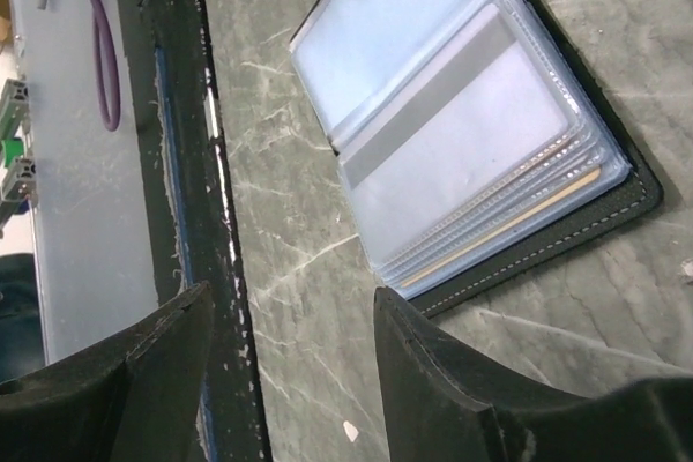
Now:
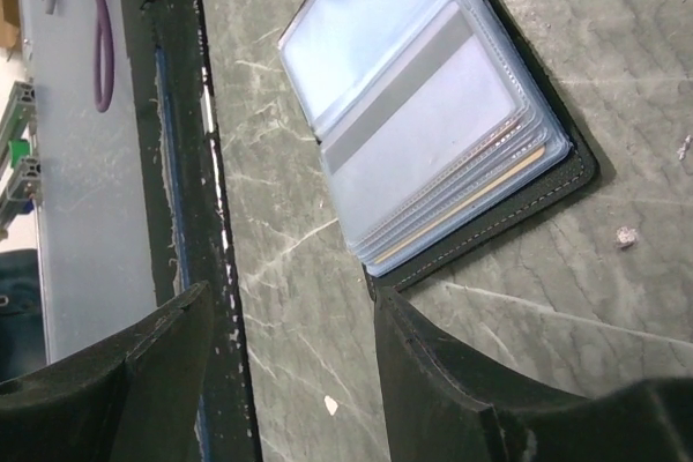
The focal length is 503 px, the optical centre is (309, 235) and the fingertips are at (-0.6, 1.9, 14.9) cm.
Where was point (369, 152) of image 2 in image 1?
[394, 166]
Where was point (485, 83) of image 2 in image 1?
[530, 96]
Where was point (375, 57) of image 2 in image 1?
[400, 62]
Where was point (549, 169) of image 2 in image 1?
[604, 192]
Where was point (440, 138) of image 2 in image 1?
[478, 154]
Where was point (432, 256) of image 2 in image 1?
[467, 282]
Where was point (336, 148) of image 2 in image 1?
[356, 160]
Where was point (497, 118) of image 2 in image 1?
[545, 135]
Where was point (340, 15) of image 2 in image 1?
[359, 16]
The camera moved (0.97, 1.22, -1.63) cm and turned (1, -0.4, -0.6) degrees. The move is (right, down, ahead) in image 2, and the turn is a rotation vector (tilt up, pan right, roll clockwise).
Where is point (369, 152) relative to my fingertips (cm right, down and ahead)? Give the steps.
In image 1: (394, 166)
Lens distortion: small
With the camera's turn undone = (394, 166) rotated by (-1, 0.4, 0.6) degrees = (398, 176)
Parallax in x = 398 - 369 = 29 px
Pixels from centre = 398 - 309 = 89 px
Depth = (focal length × move right - pixels from centre × move ahead) / parallax = (503 × 0.97 - 89 × (-1.63)) / 29 = (487.91 - (-145.07)) / 29 = 632.98 / 29 = 21.8 cm
Right of the camera = (x - centre x) × depth / focal length = (369 - 309) × 21.8 / 503 = 2.6 cm
Down from the camera = (y - centre y) × depth / focal length = (152 - 235) × 21.8 / 503 = -3.6 cm
From the fingertips = (right, down, depth) - fingertips = (2.6, -3.6, 21.8) - (-0.6, 1.9, 14.9) = (3.2, -5.5, 6.9) cm
If I closed now, would that point be between the fingertips? no
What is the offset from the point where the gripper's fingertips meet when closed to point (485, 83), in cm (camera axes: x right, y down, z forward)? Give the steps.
In image 1: (530, 96)
Lens distortion: small
With the camera's turn undone = (530, 96) rotated by (-1, 0.4, 0.6) degrees = (535, 107)
Parallax in x = 535 - 485 = 50 px
Pixels from centre = 535 - 309 = 226 px
Depth = (focal length × move right - pixels from centre × move ahead) / parallax = (503 × 0.97 - 226 × (-1.63)) / 50 = (487.91 - (-368.38)) / 50 = 856.29 / 50 = 17.1 cm
Right of the camera = (x - centre x) × depth / focal length = (485 - 309) × 17.1 / 503 = 6.0 cm
Down from the camera = (y - centre y) × depth / focal length = (83 - 235) × 17.1 / 503 = -5.2 cm
From the fingertips = (right, down, depth) - fingertips = (6.0, -5.2, 17.1) - (-0.6, 1.9, 14.9) = (6.6, -7.1, 2.2) cm
If I closed now, would that point be between the fingertips? no
